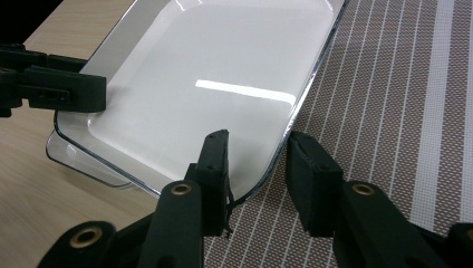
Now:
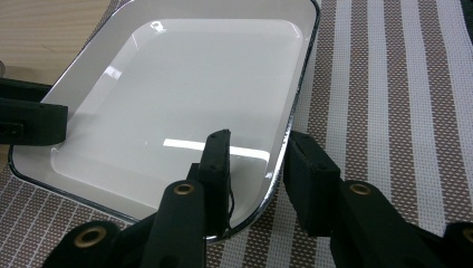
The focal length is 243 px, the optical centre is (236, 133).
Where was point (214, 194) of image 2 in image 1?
on the gripper
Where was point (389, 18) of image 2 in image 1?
out of view
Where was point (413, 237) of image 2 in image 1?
on the gripper
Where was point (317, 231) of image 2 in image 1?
on the gripper
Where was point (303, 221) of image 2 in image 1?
on the gripper
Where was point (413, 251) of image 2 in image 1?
on the gripper
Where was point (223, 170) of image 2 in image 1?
on the gripper
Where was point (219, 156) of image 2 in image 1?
on the gripper
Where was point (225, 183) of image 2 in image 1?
on the gripper
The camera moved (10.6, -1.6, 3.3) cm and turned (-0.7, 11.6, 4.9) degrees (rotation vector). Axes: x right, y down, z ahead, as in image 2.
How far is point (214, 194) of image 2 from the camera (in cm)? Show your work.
In image 1: it moves with the camera, so can't triangulate
Estimated depth ≈ 7.2 cm
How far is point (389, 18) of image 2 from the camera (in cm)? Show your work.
In image 1: out of view, so can't triangulate
Estimated depth ≈ 17.4 cm
